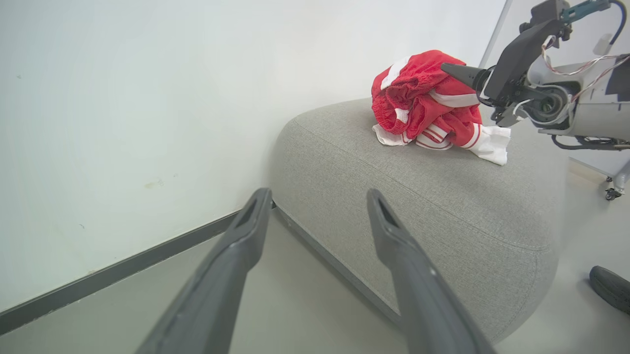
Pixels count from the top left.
the spot at pixel (408,68) depth (from camera) (centimetres)	40.9
depth to the spot at pixel (359,210) (centimetres)	43.1
camera proximity the grey seat at (443,196) vs the spot at pixel (150,175)	grey seat at (443,196)
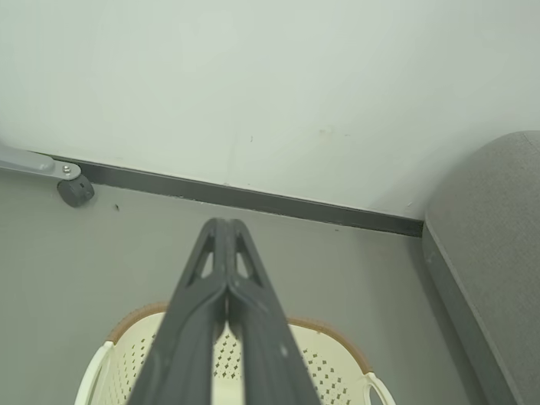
the basket at (337,384) depth (from camera) (centimetres)	46.6
depth to the spot at pixel (427,7) (centimetres)	58.1
camera proximity the spot at pixel (149,210) vs the spot at pixel (57,45)	spot at pixel (57,45)
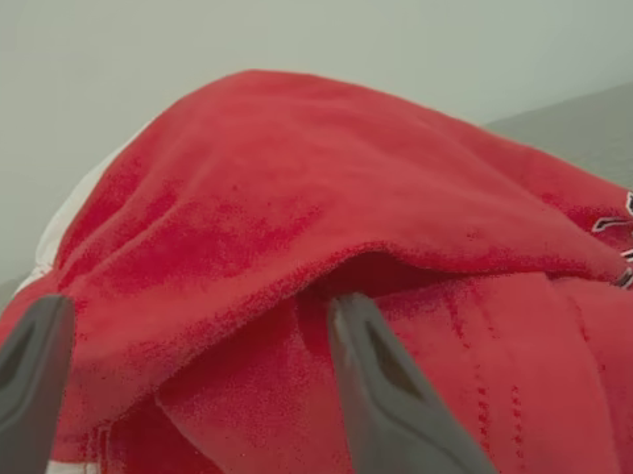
the spot at pixel (148,41) depth (from camera) (centimetres)	41.4
depth to the spot at pixel (42,5) (centimetres)	37.3
camera proximity the spot at pixel (417,11) vs the spot at pixel (1,50)	spot at pixel (1,50)
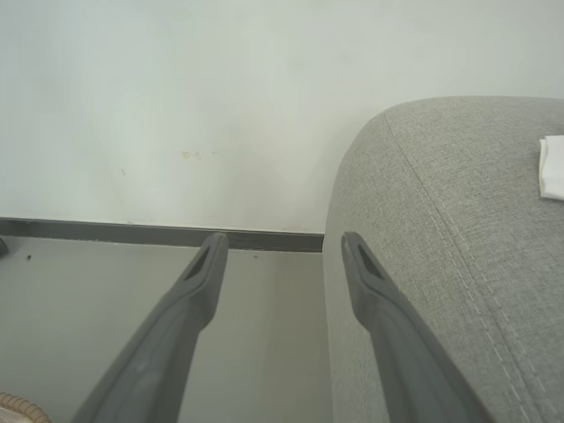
the spot at pixel (198,371) depth (from camera) (centimetres)	41.0
depth to the spot at pixel (183,165) (centimetres)	50.1
camera proximity the spot at pixel (296,207) vs the spot at pixel (449,63)	spot at pixel (449,63)
